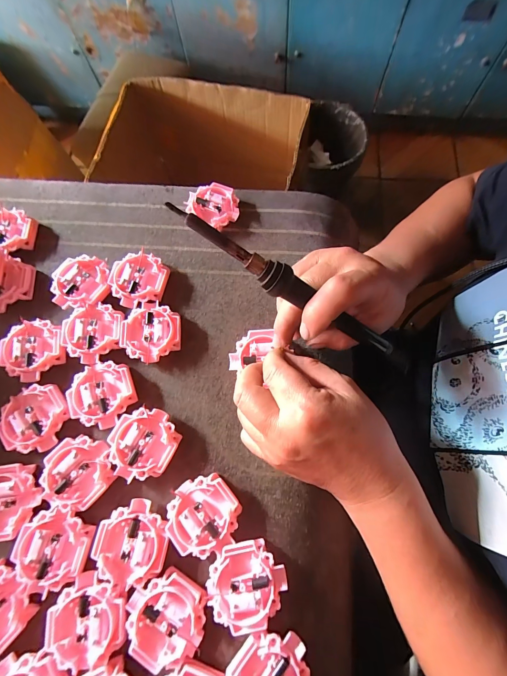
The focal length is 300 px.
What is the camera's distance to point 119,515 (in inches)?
9.27

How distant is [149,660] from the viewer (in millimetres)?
211

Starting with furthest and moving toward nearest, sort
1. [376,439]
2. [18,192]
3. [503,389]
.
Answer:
[18,192], [503,389], [376,439]

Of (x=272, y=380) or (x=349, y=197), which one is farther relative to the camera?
(x=349, y=197)

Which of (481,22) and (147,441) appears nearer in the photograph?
(147,441)

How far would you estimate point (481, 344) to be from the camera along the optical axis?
231 millimetres

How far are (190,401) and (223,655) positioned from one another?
0.179 m

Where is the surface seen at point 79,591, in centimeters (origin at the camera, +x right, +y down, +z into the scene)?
(-12.2, 18.0, 22.6)

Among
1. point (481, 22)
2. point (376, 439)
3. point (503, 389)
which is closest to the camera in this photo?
point (376, 439)

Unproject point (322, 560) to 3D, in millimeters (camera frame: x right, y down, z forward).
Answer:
(56, 177, 237)

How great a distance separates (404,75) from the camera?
0.943 metres

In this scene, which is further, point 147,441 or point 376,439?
point 147,441

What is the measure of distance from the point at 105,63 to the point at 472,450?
1.440 metres

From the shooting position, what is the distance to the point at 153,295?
28.7cm

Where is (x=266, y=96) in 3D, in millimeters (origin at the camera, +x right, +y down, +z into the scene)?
(29, -488, 593)

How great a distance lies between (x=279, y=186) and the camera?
82.0cm

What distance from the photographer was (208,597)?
220 mm

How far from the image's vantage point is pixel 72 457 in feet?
0.814

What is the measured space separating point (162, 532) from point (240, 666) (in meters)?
0.097

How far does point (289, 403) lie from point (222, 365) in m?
0.097

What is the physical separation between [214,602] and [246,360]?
174mm

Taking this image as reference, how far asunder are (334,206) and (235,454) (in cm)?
27.2

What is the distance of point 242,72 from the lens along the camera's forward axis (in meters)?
0.994
